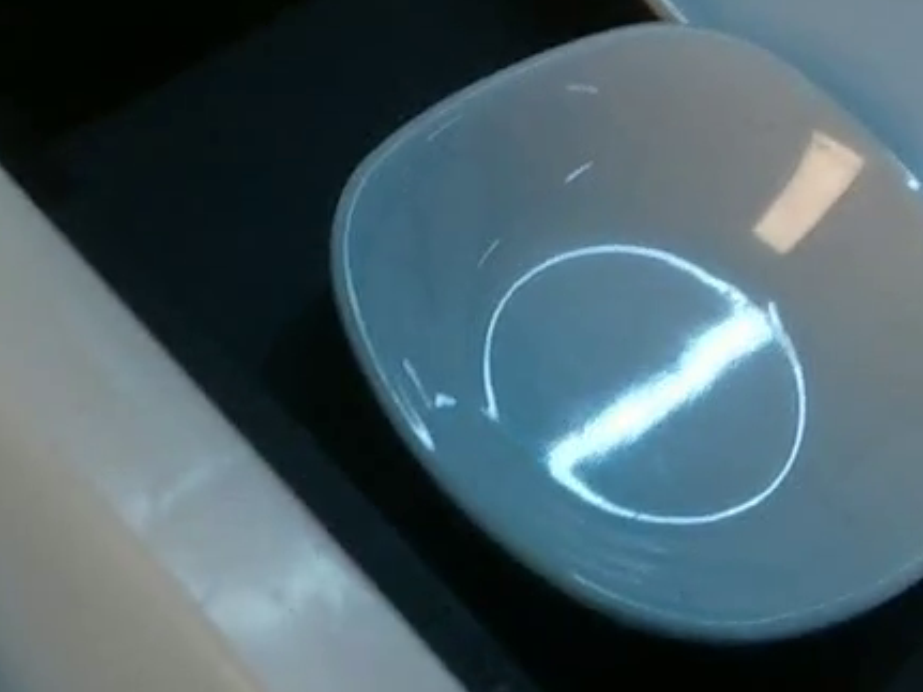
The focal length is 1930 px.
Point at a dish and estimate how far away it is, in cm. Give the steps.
Position in the image: (699, 348)
Endpoints: (448, 102), (922, 576)
Size in pixels = sqrt((922 - 448)^2 + (576 - 102)^2) = 670 px
Physical size ≈ 12.8 cm
Depth = focal length * physical size / size in pixels = 1930 * 12.8 / 670 = 36.9 cm
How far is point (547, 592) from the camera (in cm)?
36.2
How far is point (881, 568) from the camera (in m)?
0.348
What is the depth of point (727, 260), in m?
0.403
